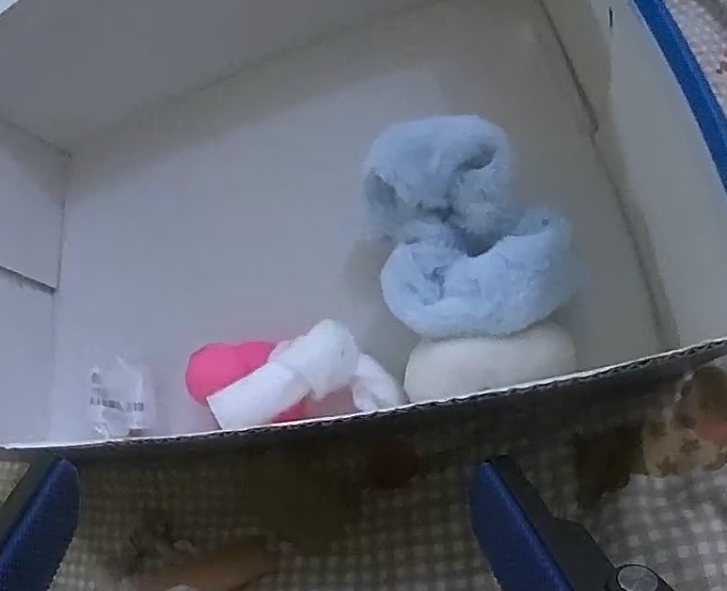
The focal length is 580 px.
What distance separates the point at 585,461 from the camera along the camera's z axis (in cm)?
19.4

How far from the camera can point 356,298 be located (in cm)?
25.6

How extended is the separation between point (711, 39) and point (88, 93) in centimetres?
36.3

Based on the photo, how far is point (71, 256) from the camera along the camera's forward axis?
0.335 metres

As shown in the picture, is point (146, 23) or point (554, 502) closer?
point (554, 502)

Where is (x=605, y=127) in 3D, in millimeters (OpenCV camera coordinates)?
(104, -70, 223)

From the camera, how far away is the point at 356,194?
0.272 metres

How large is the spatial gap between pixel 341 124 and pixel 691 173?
19.1 cm

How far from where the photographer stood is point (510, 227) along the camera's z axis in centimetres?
21.0

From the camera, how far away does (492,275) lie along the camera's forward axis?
7.81 inches

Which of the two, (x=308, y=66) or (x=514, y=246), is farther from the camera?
(x=308, y=66)

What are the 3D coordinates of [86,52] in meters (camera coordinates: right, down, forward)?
(-0.152, -0.140, 0.280)

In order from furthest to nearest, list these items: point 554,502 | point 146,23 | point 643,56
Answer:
point 146,23, point 554,502, point 643,56

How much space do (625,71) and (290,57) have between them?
20.4 cm

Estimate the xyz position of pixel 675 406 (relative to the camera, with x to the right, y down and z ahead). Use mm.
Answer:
(118, 39, 191)

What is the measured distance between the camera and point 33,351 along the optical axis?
30.2cm

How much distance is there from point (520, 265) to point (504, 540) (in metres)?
0.115

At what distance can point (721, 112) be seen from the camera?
0.111m

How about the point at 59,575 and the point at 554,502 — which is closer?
the point at 554,502

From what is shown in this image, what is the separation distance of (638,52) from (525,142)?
0.105 meters

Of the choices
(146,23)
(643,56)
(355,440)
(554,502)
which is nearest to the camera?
(643,56)

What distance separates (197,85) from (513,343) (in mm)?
248

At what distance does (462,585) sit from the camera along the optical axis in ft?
0.597
